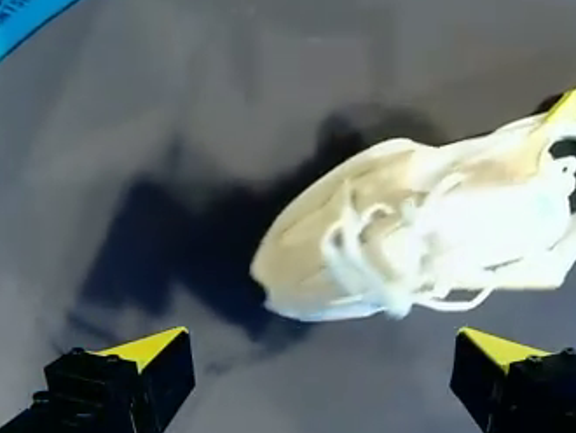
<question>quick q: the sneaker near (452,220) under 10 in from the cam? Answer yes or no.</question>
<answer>Yes</answer>
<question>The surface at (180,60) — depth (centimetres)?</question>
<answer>The surface at (180,60) sits about 27.4 cm away.</answer>
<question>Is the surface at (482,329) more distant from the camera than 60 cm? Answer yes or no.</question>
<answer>No</answer>
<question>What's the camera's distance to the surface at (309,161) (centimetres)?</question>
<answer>Approximately 27.6 cm.</answer>
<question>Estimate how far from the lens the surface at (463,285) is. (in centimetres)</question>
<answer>I'd estimate 18.1 cm.</answer>
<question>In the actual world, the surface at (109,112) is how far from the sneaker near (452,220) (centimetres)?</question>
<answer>That's roughly 28.1 cm.</answer>
